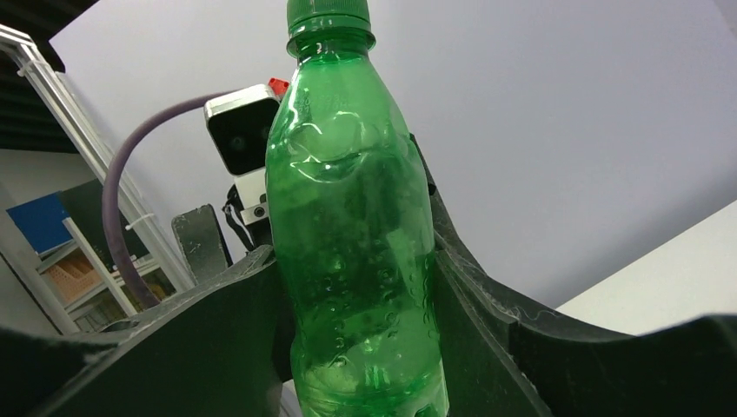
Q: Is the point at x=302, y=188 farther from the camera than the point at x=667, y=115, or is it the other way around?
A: point at x=667, y=115
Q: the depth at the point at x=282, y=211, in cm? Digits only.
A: 12.0
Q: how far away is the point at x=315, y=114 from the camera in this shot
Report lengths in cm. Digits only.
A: 11.9
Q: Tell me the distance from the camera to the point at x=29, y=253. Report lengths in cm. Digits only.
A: 237.5
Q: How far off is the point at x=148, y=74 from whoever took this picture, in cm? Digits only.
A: 67.6
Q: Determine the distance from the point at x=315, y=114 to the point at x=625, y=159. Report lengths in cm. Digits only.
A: 72.4
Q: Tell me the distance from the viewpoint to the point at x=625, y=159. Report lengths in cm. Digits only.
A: 66.2
